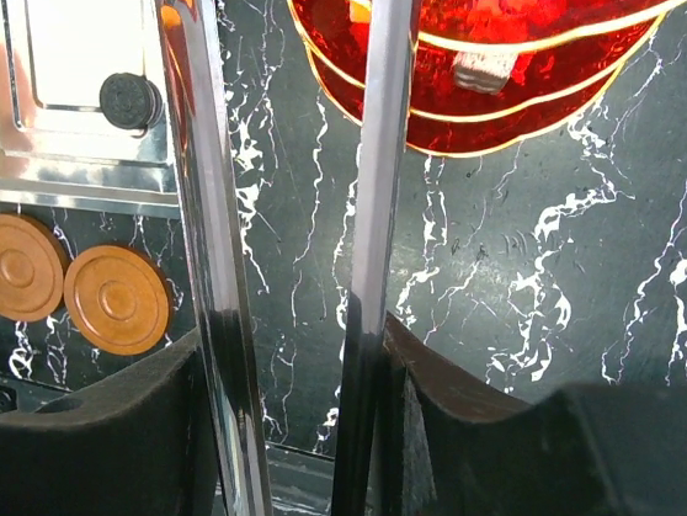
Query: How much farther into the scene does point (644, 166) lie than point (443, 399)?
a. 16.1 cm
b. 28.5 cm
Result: b.
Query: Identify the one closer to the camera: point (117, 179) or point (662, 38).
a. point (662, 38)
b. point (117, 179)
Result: a.
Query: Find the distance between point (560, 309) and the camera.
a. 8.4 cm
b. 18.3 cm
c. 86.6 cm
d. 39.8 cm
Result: d.
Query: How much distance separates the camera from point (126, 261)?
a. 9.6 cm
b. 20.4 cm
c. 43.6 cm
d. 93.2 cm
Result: c.
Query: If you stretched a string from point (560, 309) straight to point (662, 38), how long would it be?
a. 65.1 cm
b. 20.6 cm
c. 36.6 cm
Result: b.
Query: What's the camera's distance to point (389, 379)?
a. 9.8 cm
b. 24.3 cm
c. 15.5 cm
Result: a.
